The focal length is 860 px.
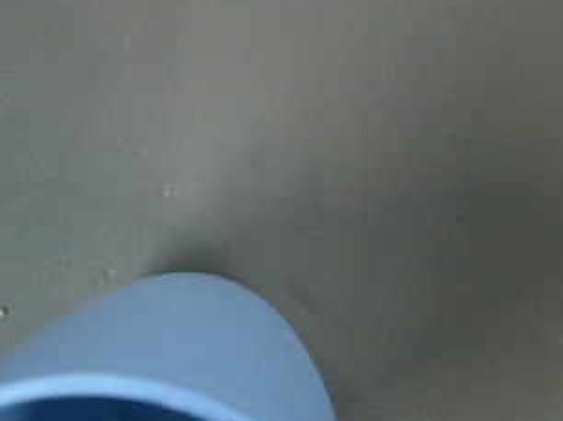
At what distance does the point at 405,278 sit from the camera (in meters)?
0.21

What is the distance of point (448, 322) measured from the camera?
8.48 inches

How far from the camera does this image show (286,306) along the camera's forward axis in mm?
215

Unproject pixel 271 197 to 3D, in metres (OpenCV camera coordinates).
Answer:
(-0.002, -0.003, 0.211)

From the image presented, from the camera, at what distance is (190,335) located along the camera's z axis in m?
0.15

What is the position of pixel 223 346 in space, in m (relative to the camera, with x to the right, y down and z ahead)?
(-0.011, 0.025, 0.156)

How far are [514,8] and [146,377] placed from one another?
12.8 cm

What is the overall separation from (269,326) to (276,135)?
4.8cm

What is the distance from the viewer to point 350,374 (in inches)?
8.58

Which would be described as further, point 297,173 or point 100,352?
point 297,173

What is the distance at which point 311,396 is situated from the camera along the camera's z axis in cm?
16.8

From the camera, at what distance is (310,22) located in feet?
0.67

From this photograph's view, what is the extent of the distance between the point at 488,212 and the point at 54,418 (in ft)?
0.39

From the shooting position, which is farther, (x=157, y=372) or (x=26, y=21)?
(x=26, y=21)

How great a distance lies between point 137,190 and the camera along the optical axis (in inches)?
8.32

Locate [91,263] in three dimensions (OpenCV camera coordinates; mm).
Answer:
(-48, 13, 215)

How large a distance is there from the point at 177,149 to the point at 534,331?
0.10m

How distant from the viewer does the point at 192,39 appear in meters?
0.20

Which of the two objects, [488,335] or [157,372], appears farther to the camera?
[488,335]

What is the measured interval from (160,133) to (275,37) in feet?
0.12
